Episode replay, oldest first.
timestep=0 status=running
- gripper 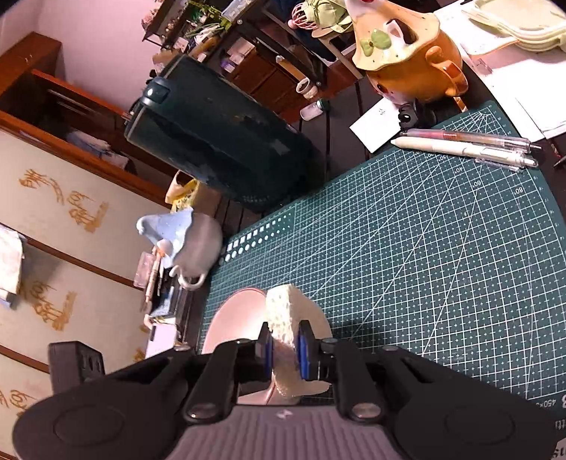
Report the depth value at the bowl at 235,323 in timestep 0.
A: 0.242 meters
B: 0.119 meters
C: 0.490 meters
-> A: 0.242 meters
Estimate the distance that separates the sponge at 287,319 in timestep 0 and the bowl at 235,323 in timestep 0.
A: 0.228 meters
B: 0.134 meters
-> B: 0.134 meters
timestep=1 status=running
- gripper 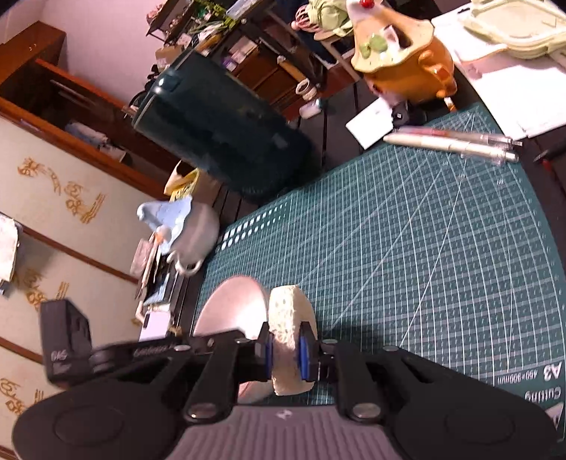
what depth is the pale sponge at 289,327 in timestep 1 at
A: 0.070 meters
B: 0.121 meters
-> B: 0.121 meters
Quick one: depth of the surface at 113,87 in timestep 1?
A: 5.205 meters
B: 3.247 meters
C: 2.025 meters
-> C: 2.025 meters
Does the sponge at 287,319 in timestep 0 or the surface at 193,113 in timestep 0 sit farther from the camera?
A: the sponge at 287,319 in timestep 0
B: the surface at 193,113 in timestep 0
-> B: the surface at 193,113 in timestep 0
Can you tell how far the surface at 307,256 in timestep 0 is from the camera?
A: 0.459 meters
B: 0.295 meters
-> B: 0.295 meters
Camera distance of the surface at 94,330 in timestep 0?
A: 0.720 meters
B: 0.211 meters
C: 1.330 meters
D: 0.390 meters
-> C: 1.330 meters
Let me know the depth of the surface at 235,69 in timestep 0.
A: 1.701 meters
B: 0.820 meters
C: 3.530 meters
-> A: 1.701 meters
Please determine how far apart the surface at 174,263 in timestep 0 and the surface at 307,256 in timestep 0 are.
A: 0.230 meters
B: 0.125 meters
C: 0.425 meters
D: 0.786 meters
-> A: 0.230 meters
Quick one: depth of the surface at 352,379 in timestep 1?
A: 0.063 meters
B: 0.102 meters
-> A: 0.063 meters
